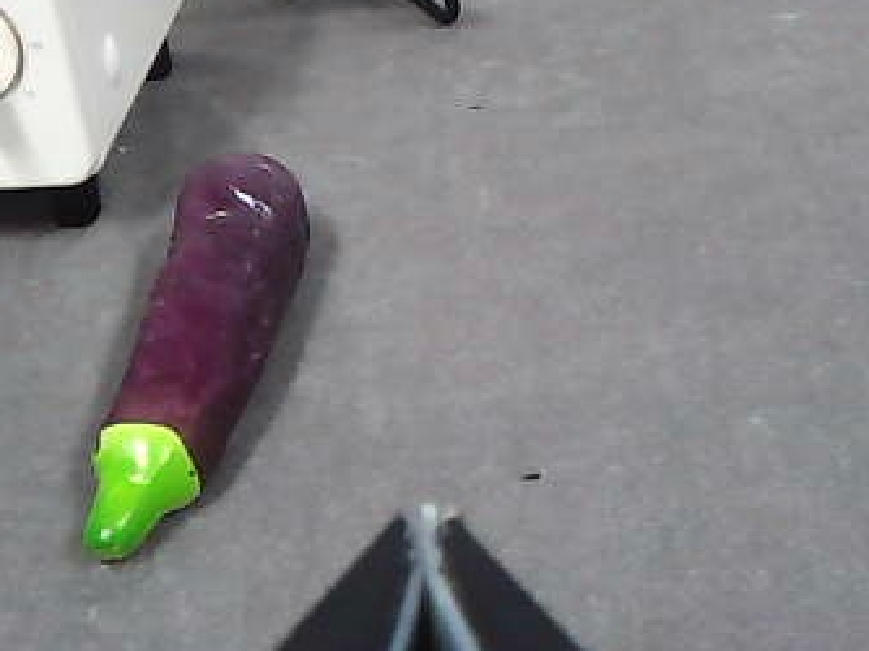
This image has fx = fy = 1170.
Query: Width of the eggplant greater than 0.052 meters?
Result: Nope.
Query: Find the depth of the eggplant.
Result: 0.345 meters.
